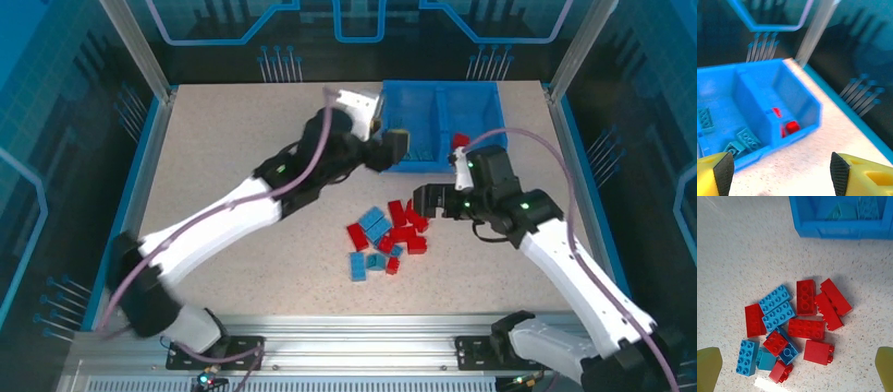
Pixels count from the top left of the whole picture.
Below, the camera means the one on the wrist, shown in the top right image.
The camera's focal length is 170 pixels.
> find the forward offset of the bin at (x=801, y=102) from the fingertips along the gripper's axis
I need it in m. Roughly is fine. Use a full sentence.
The approach depth from the fingertips to the bin at (x=801, y=102) is about 0.37 m.
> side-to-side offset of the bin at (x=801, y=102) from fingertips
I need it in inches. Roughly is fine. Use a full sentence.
For the fingers to line up with the bin at (x=801, y=102), the hand should shift 2 in right.
